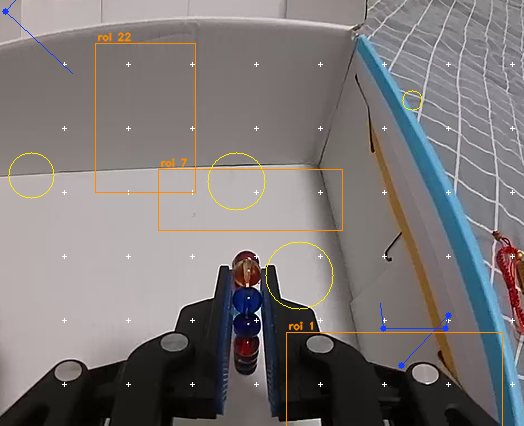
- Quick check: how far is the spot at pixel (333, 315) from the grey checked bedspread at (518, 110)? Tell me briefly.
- Roughly 45.9 centimetres.
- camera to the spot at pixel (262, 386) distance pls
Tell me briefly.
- About 17.7 centimetres.
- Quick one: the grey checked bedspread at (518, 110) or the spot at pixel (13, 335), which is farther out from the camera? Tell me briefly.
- I'd go with the grey checked bedspread at (518, 110).
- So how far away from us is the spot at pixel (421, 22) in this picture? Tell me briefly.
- Looks like 52.7 centimetres.
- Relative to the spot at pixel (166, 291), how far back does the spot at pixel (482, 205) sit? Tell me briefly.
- by 6.1 centimetres
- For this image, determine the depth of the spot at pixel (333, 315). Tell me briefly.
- 20.4 centimetres from the camera.
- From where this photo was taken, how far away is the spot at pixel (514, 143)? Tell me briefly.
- Somewhere near 33.9 centimetres.
